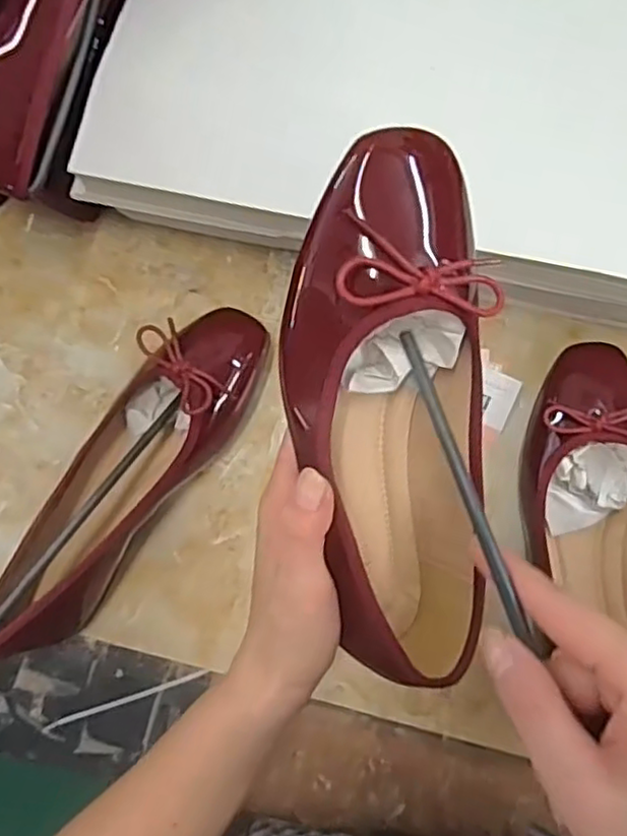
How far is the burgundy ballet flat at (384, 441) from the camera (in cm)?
29.6
